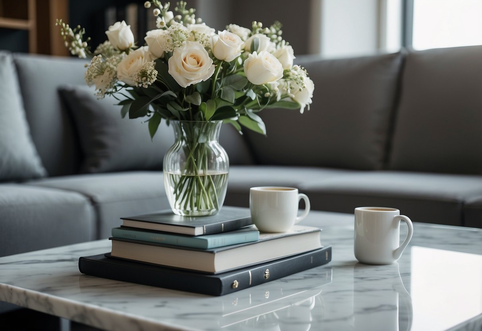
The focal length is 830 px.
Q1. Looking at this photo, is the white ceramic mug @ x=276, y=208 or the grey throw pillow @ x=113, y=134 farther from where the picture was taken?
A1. the grey throw pillow

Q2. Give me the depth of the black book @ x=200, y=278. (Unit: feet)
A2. 4.1 feet

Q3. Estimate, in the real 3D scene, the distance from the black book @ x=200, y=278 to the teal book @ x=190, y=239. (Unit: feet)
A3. 0.2 feet

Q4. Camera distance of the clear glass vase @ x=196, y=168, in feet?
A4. 4.7 feet

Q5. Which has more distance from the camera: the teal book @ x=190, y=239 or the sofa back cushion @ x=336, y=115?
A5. the sofa back cushion

